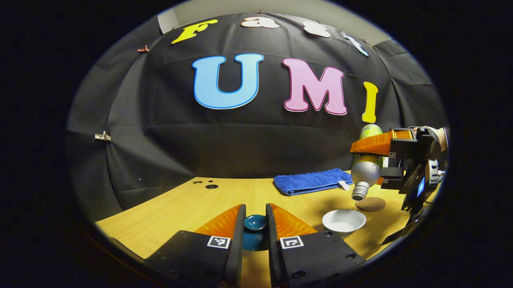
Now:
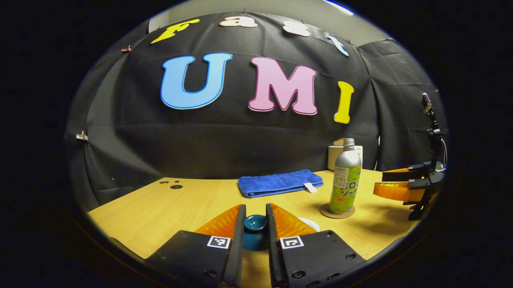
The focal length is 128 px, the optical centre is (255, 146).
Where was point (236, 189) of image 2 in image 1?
[273, 188]
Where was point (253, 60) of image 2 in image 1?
[284, 61]
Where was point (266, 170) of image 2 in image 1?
[300, 169]
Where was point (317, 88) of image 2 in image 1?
[345, 89]
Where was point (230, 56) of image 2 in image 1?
[261, 57]
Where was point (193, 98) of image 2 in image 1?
[230, 98]
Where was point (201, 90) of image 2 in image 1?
[237, 90]
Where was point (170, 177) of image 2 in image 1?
[203, 176]
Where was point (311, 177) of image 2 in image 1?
[344, 175]
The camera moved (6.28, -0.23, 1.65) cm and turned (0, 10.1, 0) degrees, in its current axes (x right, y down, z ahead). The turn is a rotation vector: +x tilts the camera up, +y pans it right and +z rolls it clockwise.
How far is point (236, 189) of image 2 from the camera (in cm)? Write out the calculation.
Match in image 1: (273, 188)
Lens distortion: too large to triangulate
Depth ≈ 48.0 cm
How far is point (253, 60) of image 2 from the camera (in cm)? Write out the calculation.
Match in image 1: (284, 61)
Lens distortion: too large to triangulate
Depth ≈ 47.8 cm
